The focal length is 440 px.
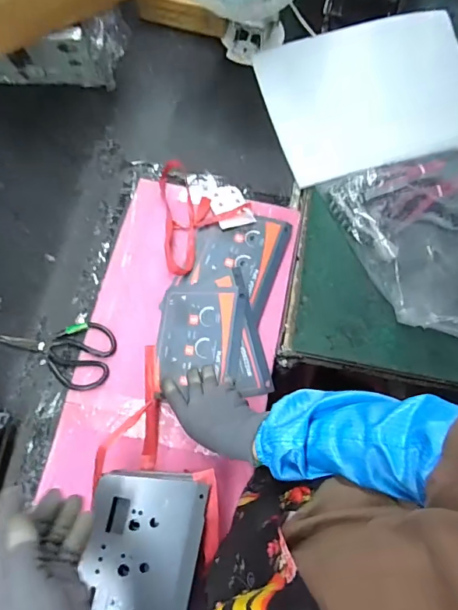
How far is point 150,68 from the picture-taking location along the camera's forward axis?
2.850ft

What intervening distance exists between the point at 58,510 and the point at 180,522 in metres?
0.16

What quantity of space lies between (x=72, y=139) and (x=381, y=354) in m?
0.65

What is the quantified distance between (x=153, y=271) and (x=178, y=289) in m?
0.05

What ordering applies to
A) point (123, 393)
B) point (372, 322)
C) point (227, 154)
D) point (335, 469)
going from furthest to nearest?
point (227, 154) > point (372, 322) > point (123, 393) > point (335, 469)

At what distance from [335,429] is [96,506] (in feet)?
0.95

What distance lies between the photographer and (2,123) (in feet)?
2.69

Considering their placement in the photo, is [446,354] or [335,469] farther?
[446,354]

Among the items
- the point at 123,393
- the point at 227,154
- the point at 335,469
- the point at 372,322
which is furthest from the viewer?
the point at 227,154

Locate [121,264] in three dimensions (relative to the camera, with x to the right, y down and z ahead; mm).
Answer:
(-174, -61, 714)

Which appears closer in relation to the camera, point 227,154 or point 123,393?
point 123,393

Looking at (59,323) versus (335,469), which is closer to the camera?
(335,469)

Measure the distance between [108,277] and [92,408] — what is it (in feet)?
0.68

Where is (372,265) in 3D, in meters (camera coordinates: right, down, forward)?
(0.236, -0.062, 0.730)

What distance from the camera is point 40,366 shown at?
25.64 inches

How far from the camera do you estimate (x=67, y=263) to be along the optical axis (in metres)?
0.71

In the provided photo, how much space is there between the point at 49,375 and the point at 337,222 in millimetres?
524

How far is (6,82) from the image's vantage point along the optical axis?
828mm

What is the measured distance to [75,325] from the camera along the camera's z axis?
668 millimetres

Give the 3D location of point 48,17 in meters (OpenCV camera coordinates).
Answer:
(-0.265, -0.419, 0.673)

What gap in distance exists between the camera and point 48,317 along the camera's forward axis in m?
0.68

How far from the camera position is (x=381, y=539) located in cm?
28.6

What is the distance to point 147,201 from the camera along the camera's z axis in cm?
75.5
